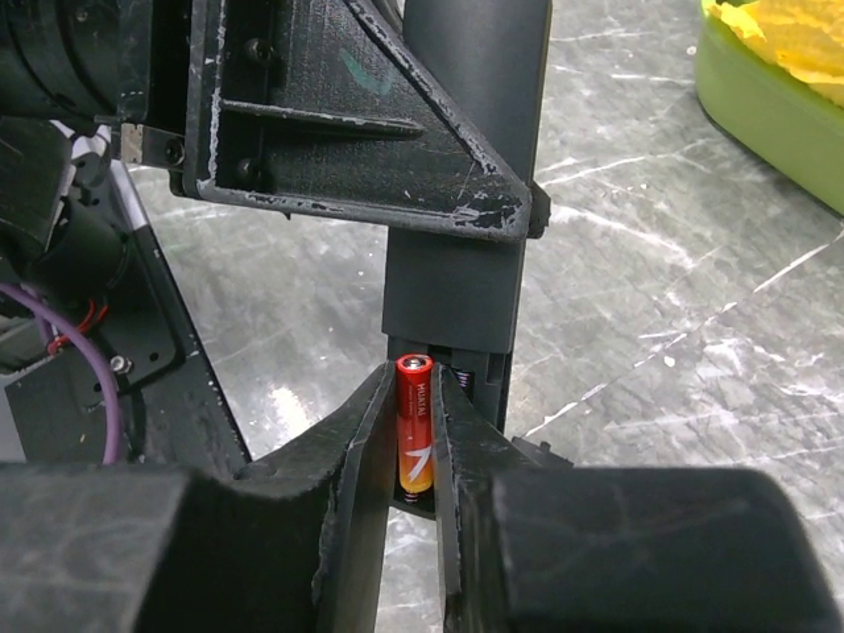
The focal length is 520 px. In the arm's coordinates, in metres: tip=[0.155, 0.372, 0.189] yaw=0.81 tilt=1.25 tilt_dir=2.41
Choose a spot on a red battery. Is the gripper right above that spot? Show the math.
Red battery: at (412, 455)
Spot straight below the gripper: (412, 377)
Offset right in the image: about -0.001 m
Offset up in the image: about -0.021 m
Image right, in the arm's axes = (cos(yaw), sin(yaw)) = (cos(0.81), sin(0.81)) = (0.689, 0.724)
Image up, in the arm's axes = (-sin(yaw), cos(yaw)) = (-0.724, 0.689)
Move = offset right * image right + offset up * image up = -0.001 * (0.689, 0.724) + (-0.021) * (-0.724, 0.689) = (0.015, -0.015) m
Goal = tip + move = (0.155, 0.372) + (0.015, -0.015) = (0.170, 0.357) m
Distance to move = sqrt(0.015^2 + (-0.015)^2) = 0.021 m
Lined up (within 0.02 m)? 0.021 >= 0.02, so no
